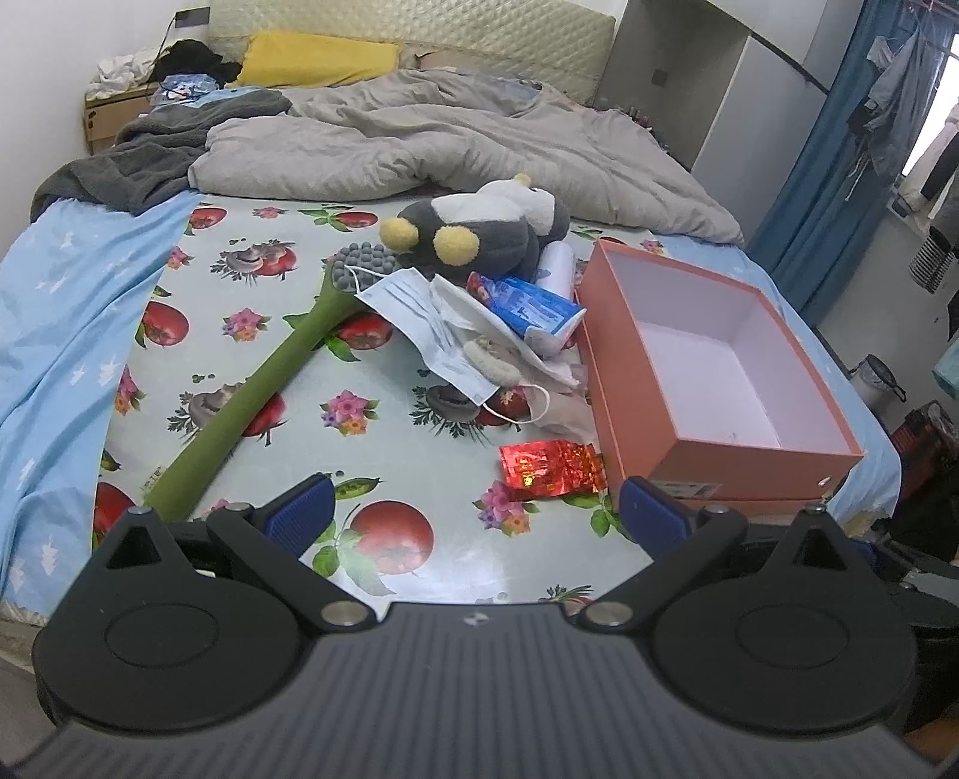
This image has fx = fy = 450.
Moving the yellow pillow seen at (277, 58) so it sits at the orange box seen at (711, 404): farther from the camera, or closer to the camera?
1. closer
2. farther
1

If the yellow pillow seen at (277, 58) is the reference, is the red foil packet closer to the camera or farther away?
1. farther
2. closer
2

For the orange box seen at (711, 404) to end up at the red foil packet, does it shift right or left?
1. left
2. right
1

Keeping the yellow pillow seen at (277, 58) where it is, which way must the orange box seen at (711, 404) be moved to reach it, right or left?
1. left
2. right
1

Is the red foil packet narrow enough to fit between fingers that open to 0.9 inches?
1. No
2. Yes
1

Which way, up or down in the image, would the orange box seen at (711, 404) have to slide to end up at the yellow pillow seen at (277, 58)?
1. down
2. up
2

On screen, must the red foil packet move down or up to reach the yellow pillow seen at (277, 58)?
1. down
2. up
2

